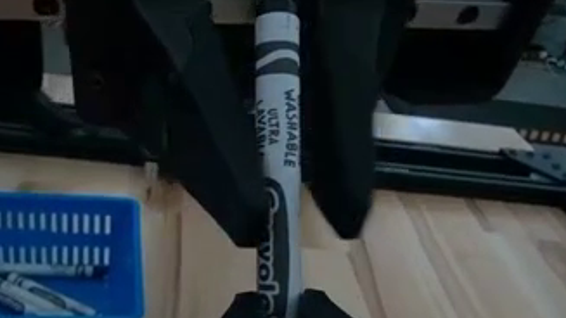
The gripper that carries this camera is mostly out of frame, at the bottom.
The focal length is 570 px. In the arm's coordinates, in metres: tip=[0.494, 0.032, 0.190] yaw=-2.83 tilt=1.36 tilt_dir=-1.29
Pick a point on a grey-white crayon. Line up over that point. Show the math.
Grey-white crayon: at (276, 209)
Spot straight below the gripper: (276, 315)
Offset right in the image ≈ -0.004 m
Offset up in the image ≈ 0.004 m
Image right, in the arm's axes = (cos(yaw), sin(yaw)) = (cos(-2.83), sin(-2.83)) = (-0.952, -0.307)
Image up, in the arm's axes = (-sin(yaw), cos(yaw)) = (0.307, -0.952)
Move = offset right · image right + offset up · image up = -0.004 · (-0.952, -0.307) + 0.004 · (0.307, -0.952) = (0.005, -0.003) m
New position = tip + move = (0.494, 0.032) + (0.005, -0.003) = (0.499, 0.029) m
Length of the move = √(0.005² + (-0.003)²) = 0.006 m
Lined up before moving (within 0.02 m)? 0.006 < 0.02, so yes
